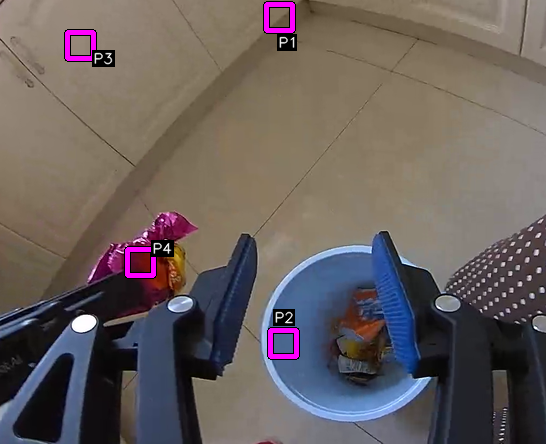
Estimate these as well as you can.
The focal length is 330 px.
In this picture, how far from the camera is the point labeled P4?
Approximately 166mm
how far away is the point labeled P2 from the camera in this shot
Approximately 487mm
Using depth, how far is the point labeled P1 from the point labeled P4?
Approximately 1130mm
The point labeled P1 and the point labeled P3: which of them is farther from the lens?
The point labeled P1
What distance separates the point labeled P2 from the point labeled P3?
Approximately 827mm
